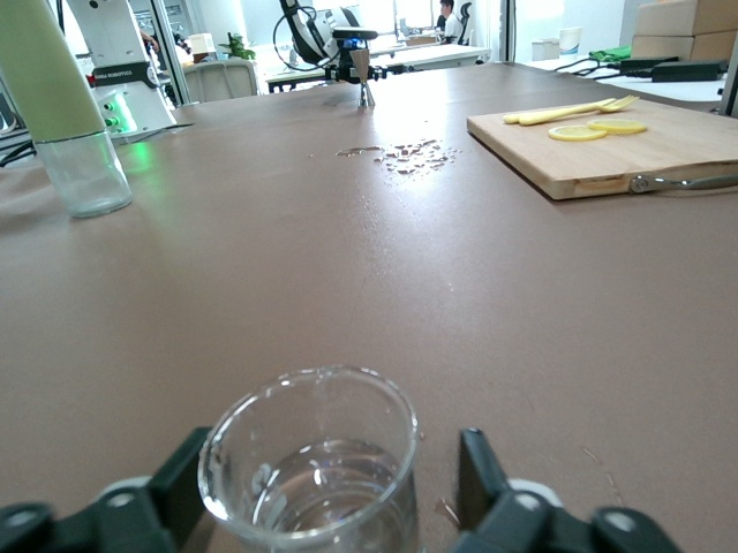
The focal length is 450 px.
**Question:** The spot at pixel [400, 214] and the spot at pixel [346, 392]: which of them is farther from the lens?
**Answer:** The spot at pixel [400, 214]

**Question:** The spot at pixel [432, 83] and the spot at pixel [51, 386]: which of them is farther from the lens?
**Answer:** The spot at pixel [432, 83]

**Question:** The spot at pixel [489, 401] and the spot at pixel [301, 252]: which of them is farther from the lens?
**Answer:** The spot at pixel [301, 252]

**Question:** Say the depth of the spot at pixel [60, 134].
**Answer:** 453 millimetres

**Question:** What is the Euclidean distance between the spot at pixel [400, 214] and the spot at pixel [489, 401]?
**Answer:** 224 millimetres

